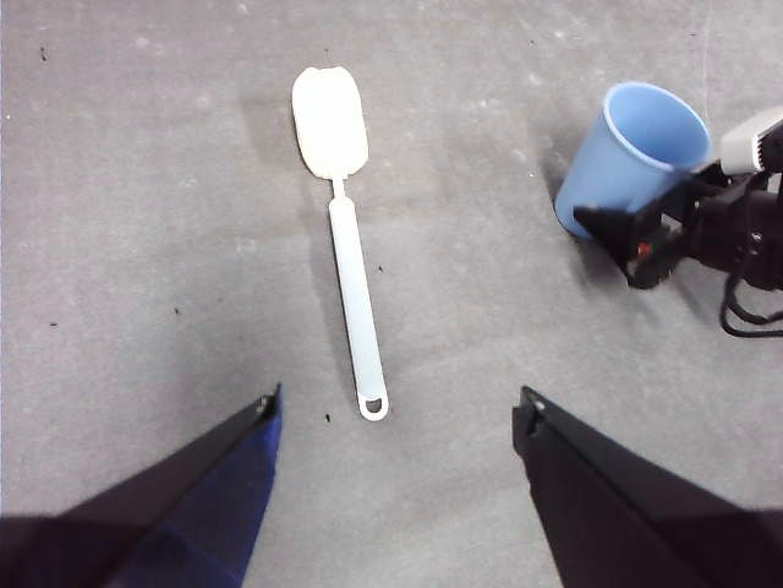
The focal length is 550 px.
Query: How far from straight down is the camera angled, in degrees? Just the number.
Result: 31
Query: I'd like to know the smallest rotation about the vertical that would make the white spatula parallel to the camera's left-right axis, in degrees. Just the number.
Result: 74
